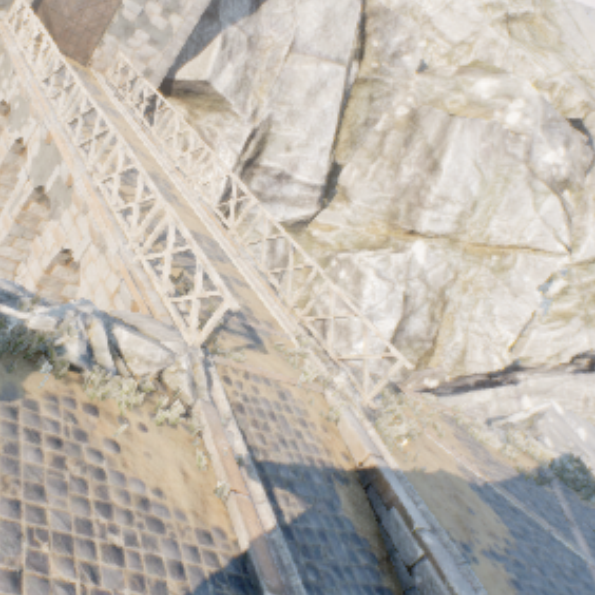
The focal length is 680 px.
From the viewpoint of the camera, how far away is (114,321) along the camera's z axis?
9430mm

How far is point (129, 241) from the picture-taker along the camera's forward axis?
12.0 meters

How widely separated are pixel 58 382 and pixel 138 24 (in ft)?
68.4

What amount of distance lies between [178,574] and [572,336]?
23568 mm

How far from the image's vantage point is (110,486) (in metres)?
6.91

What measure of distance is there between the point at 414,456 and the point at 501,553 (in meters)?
1.97

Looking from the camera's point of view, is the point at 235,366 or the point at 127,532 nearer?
the point at 127,532

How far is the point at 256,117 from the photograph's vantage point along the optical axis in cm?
2855

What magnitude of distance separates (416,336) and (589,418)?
6.48 metres

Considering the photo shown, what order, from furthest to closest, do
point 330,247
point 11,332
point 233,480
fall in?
1. point 330,247
2. point 233,480
3. point 11,332

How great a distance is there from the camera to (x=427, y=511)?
11.4m

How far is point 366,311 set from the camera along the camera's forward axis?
91.5 ft

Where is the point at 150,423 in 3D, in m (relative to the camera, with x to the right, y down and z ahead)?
(-1.87, 1.56, 8.34)

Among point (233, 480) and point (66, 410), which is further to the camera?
point (233, 480)

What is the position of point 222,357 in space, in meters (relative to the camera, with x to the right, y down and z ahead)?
(-1.28, 0.97, 11.04)

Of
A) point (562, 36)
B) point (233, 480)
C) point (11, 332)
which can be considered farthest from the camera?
point (562, 36)

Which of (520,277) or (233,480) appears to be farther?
(520,277)

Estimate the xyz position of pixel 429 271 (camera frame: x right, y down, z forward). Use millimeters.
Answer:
(4947, -1115, 28288)

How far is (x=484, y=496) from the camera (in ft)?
45.3

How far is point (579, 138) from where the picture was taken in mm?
30502

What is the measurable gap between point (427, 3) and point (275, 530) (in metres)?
28.4

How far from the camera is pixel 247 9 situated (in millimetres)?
28267

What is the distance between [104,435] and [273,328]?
650 cm
